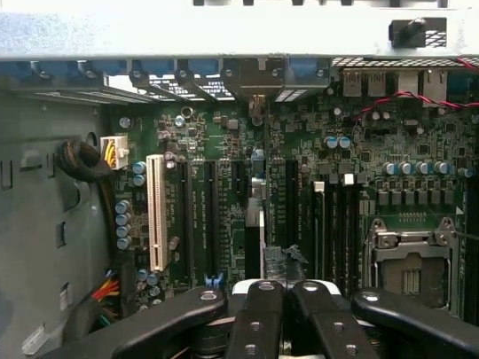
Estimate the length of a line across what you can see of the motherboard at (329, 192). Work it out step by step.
Actual size ≈ 27.4 cm
Edges: (116, 194), (466, 192)
Size in pixels = √((466 − 116)² + (194 − 192)²) = 350 px
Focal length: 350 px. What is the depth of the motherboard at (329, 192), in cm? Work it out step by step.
Depth = focal length × actual size / size in pixels = 350 × 27.4 / 350 = 27.4 cm
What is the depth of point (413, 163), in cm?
27.1
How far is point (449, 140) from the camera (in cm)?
27.1
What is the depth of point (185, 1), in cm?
27.7
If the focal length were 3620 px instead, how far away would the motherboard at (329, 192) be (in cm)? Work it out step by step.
Depth = focal length × actual size / size in pixels = 3620 × 27.4 / 350 = 283.4 cm
